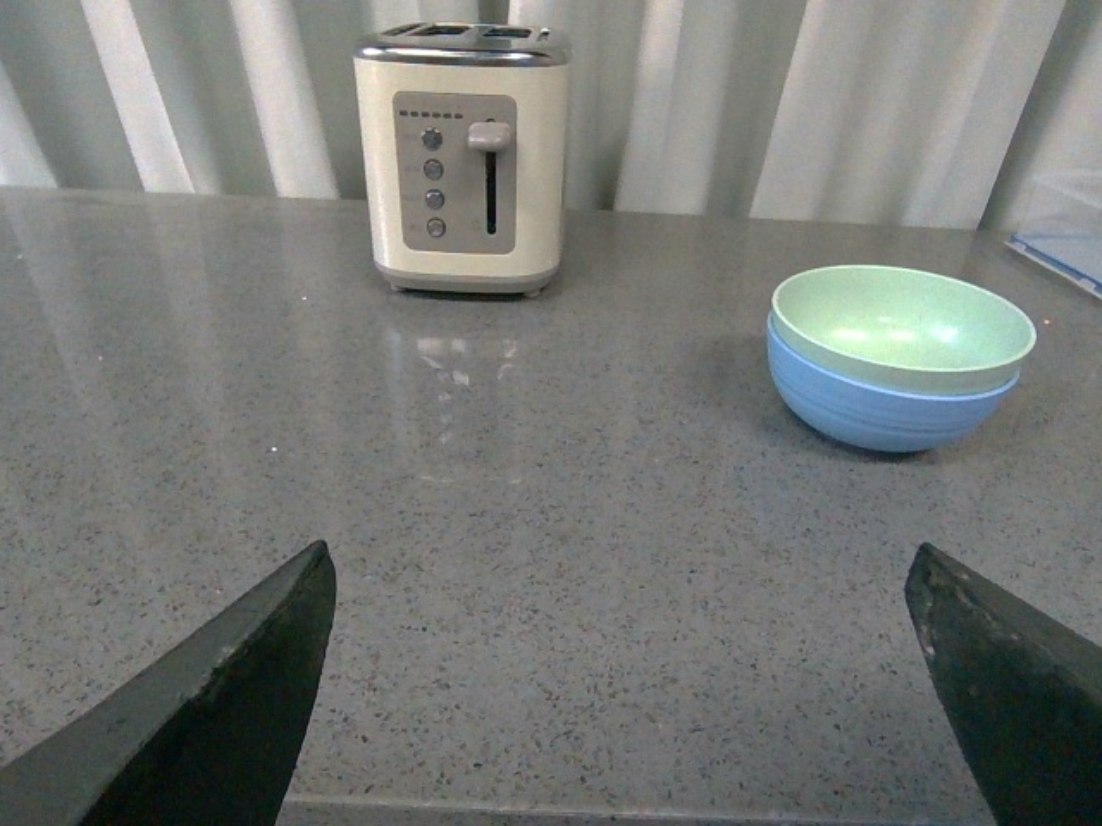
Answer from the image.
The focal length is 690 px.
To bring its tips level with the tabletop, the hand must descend 14.9 centimetres.
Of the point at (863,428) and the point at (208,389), the point at (208,389) is lower.
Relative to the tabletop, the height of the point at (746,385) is 0.0 centimetres.
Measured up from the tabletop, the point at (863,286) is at 6.2 centimetres.
